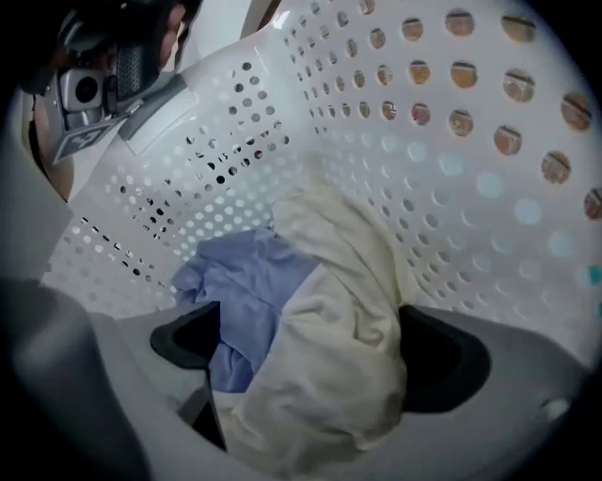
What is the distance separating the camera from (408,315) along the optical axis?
0.07 metres

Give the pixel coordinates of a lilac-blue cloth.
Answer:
(249, 281)

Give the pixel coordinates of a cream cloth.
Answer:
(329,281)
